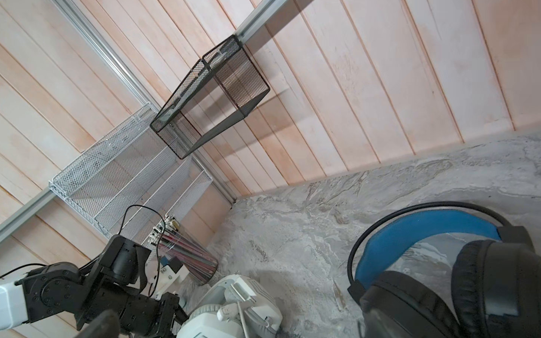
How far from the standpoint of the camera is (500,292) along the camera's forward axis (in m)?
0.21

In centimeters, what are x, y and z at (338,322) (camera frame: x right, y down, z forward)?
(9.4, 20.5, 35.9)

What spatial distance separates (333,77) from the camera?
54.0 centimetres

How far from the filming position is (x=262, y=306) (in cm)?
36.7

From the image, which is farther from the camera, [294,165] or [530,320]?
[294,165]

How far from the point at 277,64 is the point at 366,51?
0.18 meters

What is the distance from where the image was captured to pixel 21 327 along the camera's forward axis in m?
0.52

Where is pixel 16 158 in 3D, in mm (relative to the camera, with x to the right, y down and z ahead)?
(-665, -26, 579)

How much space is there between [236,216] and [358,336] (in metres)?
0.55

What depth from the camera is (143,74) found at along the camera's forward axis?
2.596 feet

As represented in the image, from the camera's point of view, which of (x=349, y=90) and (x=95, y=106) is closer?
(x=349, y=90)

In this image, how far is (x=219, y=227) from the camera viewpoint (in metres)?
0.85

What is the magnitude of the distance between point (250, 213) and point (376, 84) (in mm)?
469

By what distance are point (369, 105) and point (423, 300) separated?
15.42 inches

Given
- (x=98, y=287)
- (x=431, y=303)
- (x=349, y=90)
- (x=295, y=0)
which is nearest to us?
(x=431, y=303)

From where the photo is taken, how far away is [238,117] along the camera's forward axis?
20.12 inches

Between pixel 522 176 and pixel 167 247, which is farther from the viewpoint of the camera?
pixel 167 247

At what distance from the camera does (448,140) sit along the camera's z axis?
513 millimetres

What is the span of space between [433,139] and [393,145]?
0.07 meters

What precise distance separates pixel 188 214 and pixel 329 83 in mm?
606

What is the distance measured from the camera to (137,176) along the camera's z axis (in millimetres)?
643

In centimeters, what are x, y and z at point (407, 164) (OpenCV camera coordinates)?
(25.7, -0.6, 51.7)

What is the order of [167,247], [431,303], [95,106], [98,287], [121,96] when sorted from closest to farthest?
[431,303] < [98,287] < [167,247] < [95,106] < [121,96]
